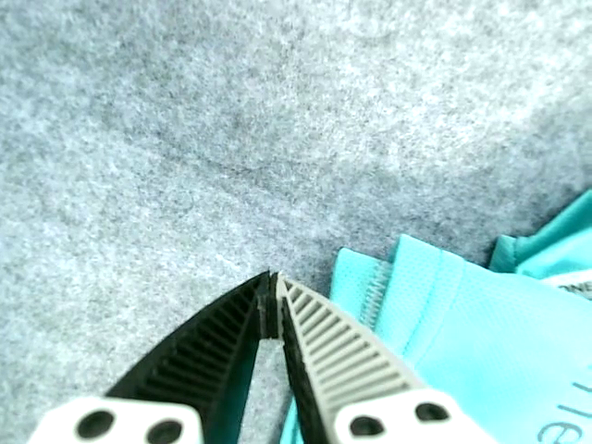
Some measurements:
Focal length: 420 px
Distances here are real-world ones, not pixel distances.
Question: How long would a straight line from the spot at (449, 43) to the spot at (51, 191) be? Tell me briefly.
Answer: About 138 mm, straight-line.

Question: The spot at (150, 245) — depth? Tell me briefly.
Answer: It's about 149 mm away.

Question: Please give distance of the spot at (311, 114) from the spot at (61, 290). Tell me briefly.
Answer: 110 mm or so.

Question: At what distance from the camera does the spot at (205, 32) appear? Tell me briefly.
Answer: Around 129 mm.

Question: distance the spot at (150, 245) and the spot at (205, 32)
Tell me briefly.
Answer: I'd say 73 mm.

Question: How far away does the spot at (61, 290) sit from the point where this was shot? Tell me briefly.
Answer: Around 154 mm.

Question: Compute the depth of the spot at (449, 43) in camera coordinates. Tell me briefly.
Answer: Its depth is about 131 mm.

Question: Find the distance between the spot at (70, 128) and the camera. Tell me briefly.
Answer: About 138 mm.

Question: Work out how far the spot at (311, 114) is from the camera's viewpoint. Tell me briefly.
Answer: The depth is 136 mm.

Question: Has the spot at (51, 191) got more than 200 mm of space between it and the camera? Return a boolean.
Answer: False

